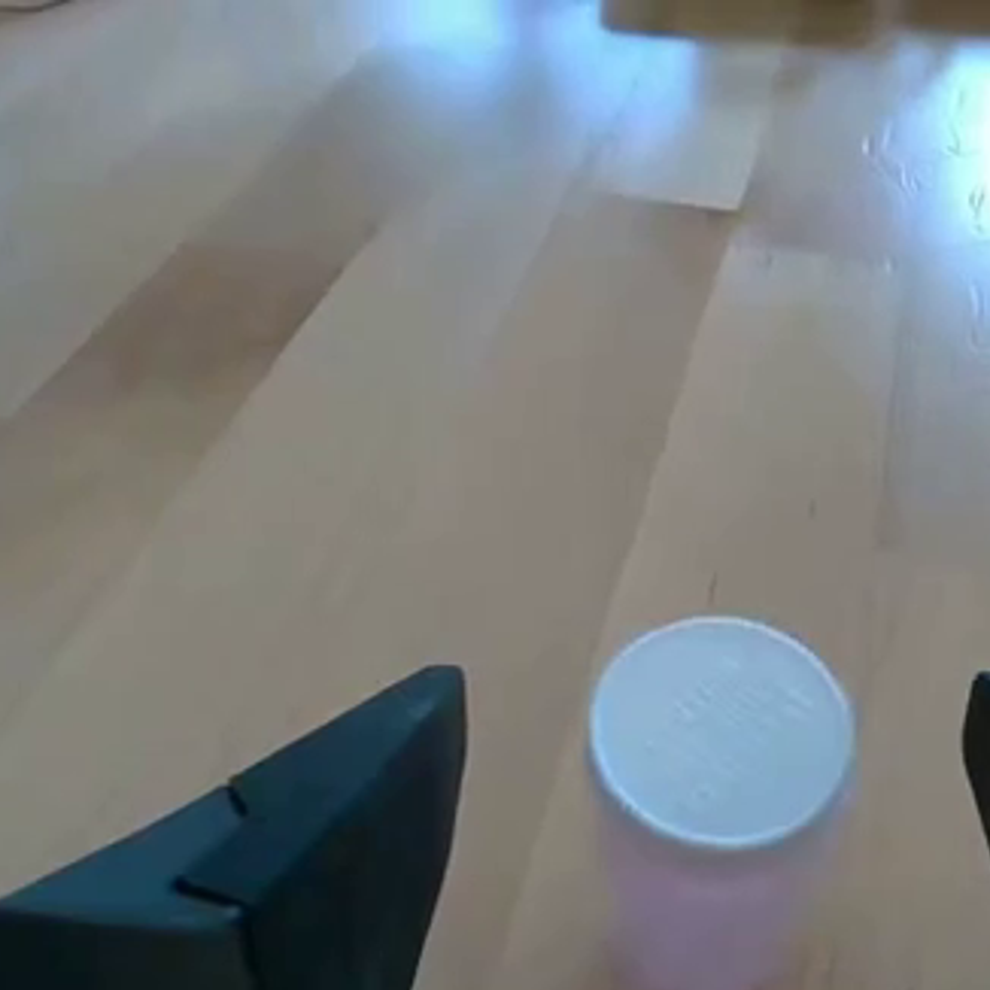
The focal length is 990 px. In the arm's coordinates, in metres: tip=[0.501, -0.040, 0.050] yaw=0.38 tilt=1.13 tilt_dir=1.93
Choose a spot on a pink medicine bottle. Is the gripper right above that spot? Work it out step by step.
Pink medicine bottle: pixel (712, 821)
Where the gripper would land: (719, 726)
Gap right in the image ≈ -0.002 m
Gap up in the image ≈ -0.016 m
Image right, in the arm's axes = (cos(yaw), sin(yaw)) = (cos(0.38), sin(0.38)) = (0.929, 0.371)
Image up, in the arm's axes = (-sin(yaw), cos(yaw)) = (-0.371, 0.929)
Move = gap right · image right + gap up · image up = -0.002 · (0.929, 0.371) + (-0.016) · (-0.371, 0.929) = (0.004, -0.016) m
Goal = tip + move = (0.501, -0.040) + (0.004, -0.016) = (0.505, -0.056) m
Length of the move = √(0.004² + (-0.016)²) = 0.016 m
Lined up (within 0.02 m)? 0.016 < 0.02, so yes
